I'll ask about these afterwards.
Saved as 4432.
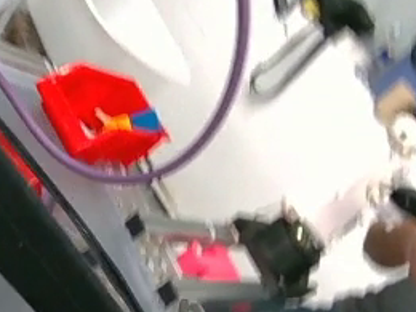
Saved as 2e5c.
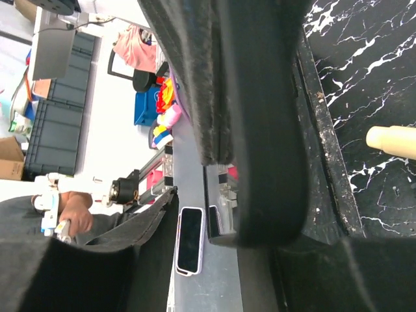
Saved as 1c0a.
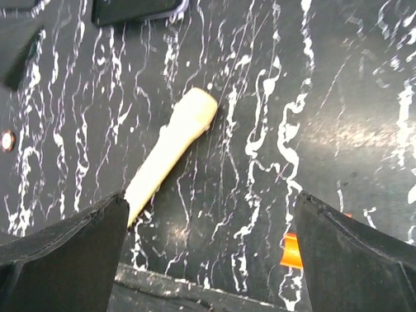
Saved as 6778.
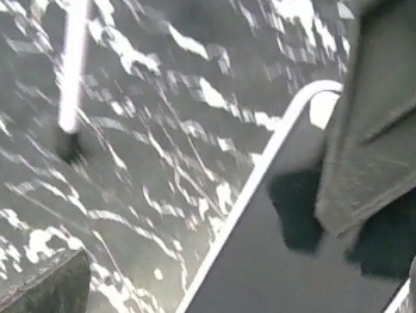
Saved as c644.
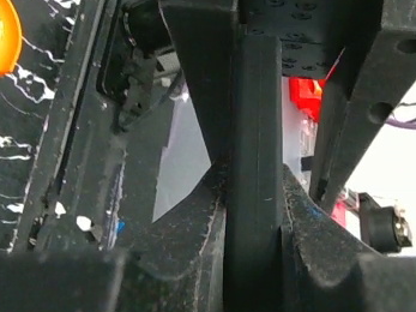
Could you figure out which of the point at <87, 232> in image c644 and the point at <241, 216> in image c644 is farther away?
the point at <87, 232> in image c644

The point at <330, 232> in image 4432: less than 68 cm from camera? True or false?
false

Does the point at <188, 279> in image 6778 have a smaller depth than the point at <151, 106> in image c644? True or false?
true

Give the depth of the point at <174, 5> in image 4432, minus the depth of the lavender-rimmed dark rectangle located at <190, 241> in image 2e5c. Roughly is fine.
199 cm

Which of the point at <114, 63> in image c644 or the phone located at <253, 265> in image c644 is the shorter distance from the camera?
the phone located at <253, 265> in image c644

